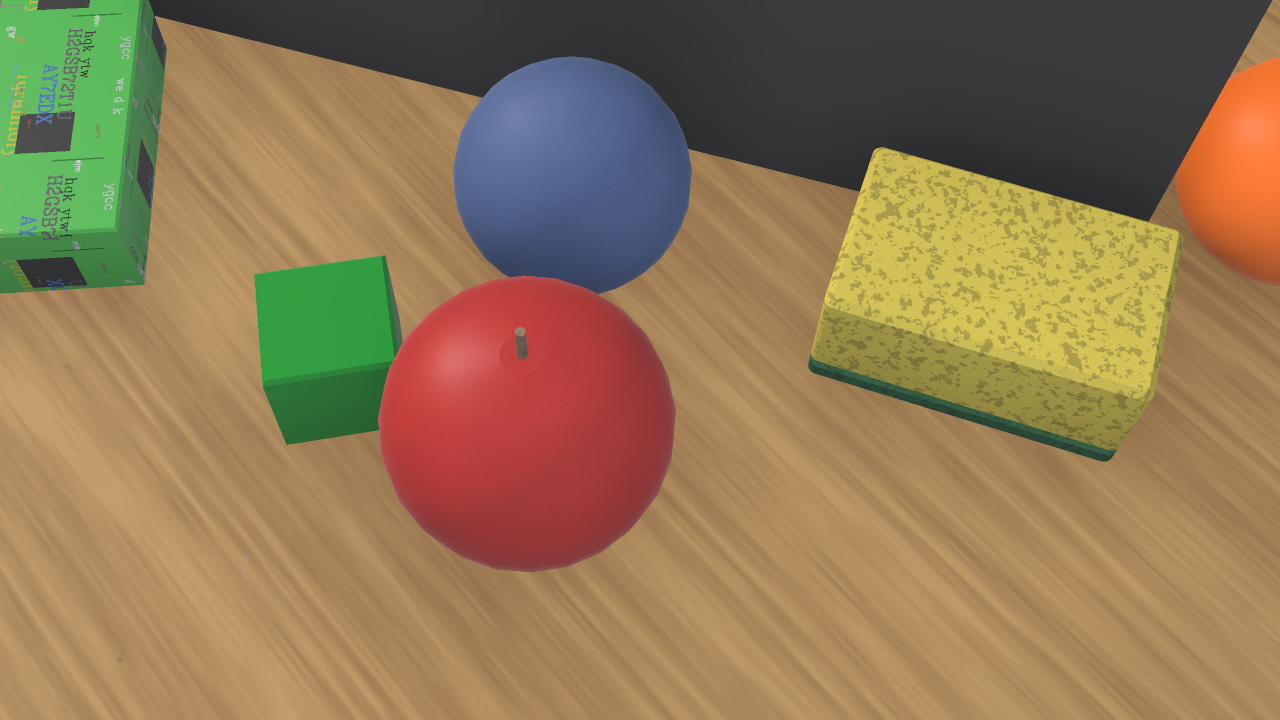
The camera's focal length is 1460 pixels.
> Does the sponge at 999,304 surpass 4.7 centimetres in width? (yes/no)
Yes.
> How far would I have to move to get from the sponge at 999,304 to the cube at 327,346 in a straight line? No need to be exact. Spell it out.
Eighteen centimetres.
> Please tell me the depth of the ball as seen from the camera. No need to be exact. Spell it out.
Thirty-eight centimetres.
